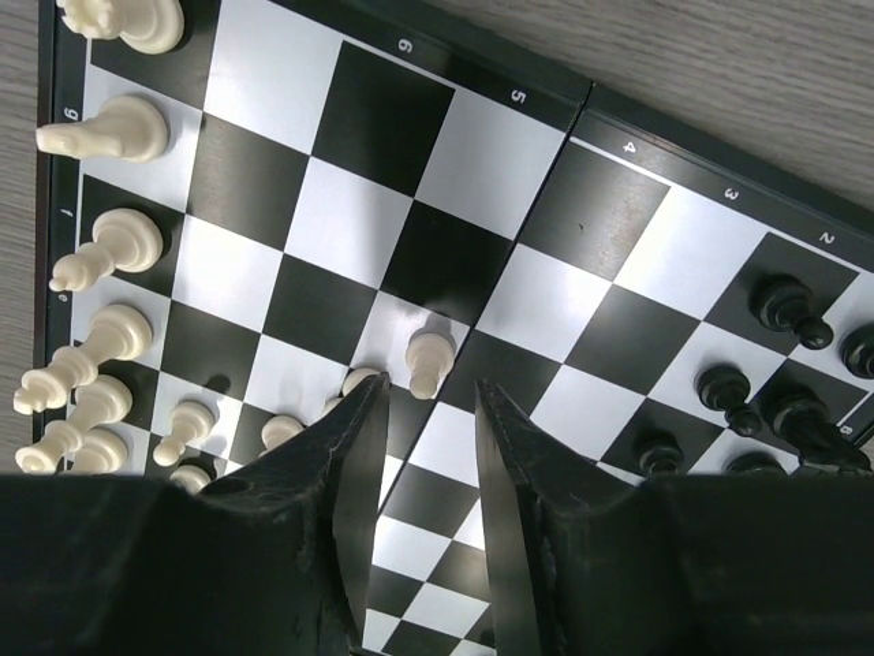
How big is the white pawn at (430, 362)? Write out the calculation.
True span ≈ 2.2 cm
Endpoints: (430, 330), (430, 398)
Apparent span = 398 - 330 = 68 px
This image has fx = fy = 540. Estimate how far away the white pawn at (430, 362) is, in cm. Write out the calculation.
Depth = focal length * true span / apparent span = 540 * 2.2 / 68 = 17.5 cm
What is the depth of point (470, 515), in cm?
21.3
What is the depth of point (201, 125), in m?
0.149
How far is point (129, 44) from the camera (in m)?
0.140
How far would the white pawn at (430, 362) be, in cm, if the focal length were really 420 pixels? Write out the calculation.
Depth = focal length * true span / apparent span = 420 * 2.2 / 68 = 13.6 cm
